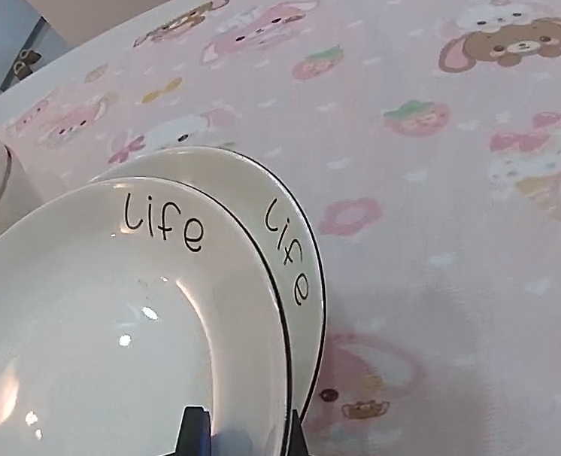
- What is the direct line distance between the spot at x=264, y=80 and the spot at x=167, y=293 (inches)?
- 6.6in.
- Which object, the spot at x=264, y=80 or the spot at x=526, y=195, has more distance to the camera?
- The spot at x=264, y=80.
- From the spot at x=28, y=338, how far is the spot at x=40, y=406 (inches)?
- 1.3in.
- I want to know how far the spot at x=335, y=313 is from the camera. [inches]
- 7.0in.
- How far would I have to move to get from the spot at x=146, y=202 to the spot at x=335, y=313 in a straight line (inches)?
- 3.4in.
